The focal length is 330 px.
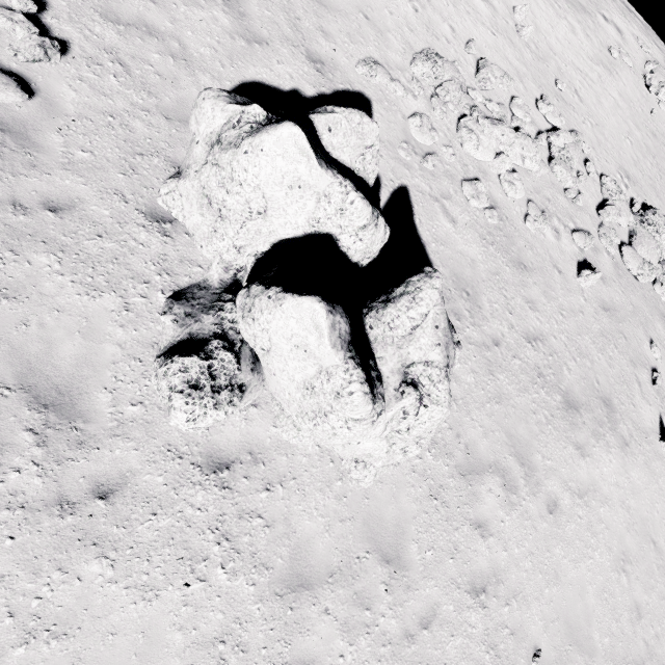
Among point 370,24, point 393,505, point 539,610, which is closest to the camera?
point 393,505

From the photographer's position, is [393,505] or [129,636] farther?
[393,505]

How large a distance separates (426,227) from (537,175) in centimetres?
592

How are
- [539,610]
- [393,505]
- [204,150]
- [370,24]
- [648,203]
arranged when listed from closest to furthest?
[204,150] < [393,505] < [539,610] < [370,24] < [648,203]

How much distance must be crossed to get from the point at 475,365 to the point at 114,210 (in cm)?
794

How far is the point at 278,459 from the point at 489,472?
16.3 ft

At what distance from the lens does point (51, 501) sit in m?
4.08

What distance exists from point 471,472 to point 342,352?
506 cm

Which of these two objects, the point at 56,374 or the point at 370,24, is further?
the point at 370,24

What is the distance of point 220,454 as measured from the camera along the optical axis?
5.06 meters

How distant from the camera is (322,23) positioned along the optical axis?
8789 mm

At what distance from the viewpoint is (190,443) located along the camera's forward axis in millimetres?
4922

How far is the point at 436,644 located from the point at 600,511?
604 cm

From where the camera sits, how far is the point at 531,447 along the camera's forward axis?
8.24 meters

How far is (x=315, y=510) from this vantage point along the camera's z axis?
551cm

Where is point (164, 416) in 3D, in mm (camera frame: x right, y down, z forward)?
(-2454, 1223, 4863)

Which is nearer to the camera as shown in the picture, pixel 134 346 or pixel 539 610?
pixel 134 346

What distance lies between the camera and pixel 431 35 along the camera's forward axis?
10906 mm

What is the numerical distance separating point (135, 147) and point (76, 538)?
236 inches

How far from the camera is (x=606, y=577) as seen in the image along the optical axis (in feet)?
27.5

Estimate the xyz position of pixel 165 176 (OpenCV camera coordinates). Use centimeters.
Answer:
(-294, -276, 586)

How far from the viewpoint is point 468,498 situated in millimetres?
7039

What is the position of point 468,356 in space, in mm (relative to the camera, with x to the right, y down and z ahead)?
(3263, 587, 8000)
